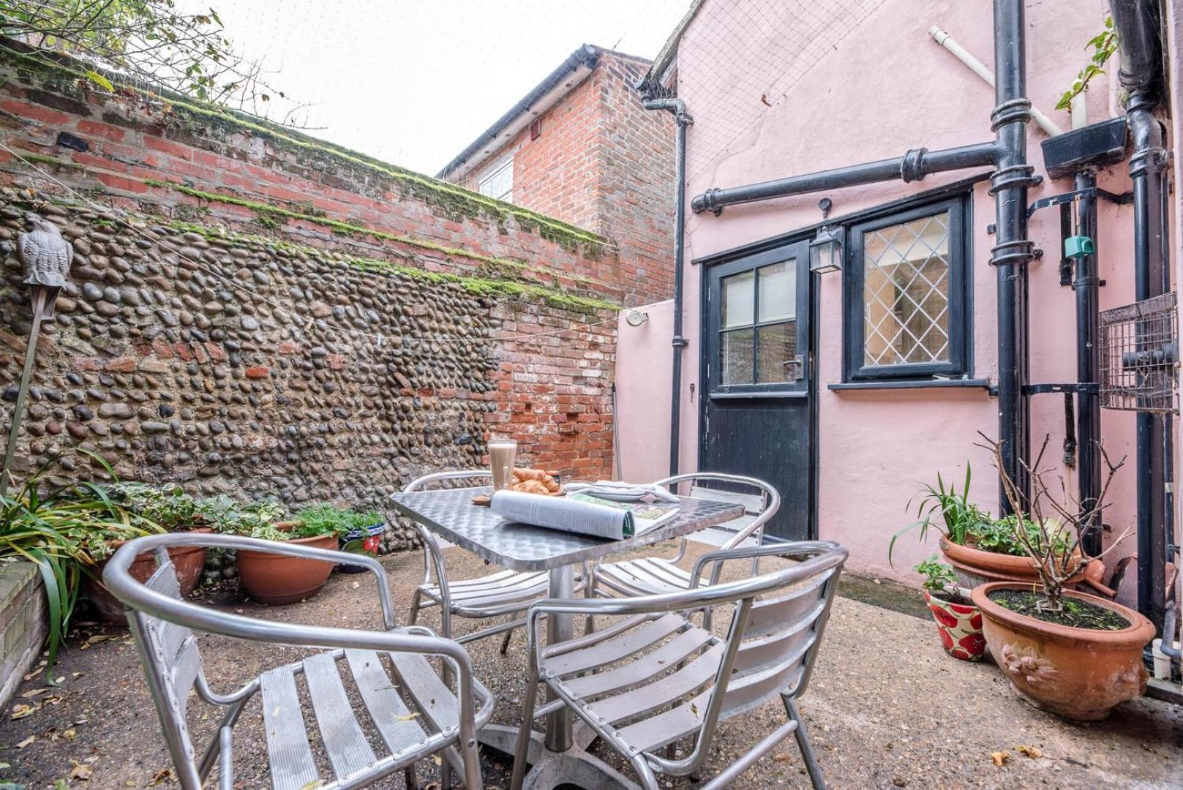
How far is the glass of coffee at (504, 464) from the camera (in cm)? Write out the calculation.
Endpoints: (502, 438), (502, 489)
Physical size ~ 15.7 cm
Apparent size = 489 - 438 = 51 px
Focal length ~ 510 px
Distance = focal length * physical size / apparent size = 510 * 15.7 / 51 = 157.0 cm
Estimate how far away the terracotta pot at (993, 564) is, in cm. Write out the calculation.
Endpoints: (941, 555), (1039, 579)
Physical size ~ 40.6 cm
Apparent size = sqrt((1039 - 941)**2 + (579 - 555)**2) = 101 px
Distance = focal length * physical size / apparent size = 510 * 40.6 / 101 = 205.0 cm
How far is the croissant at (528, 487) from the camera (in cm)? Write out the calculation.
Endpoints: (510, 485), (550, 491)
Physical size ~ 12.2 cm
Apparent size = sqrt((550 - 510)**2 + (491 - 485)**2) = 40 px
Distance = focal length * physical size / apparent size = 510 * 12.2 / 40 = 155.6 cm
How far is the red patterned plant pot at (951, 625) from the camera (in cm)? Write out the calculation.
Endpoints: (926, 590), (980, 660)
Physical size ~ 35.6 cm
Apparent size = sqrt((980 - 926)**2 + (660 - 590)**2) = 88 px
Distance = focal length * physical size / apparent size = 510 * 35.6 / 88 = 206.3 cm
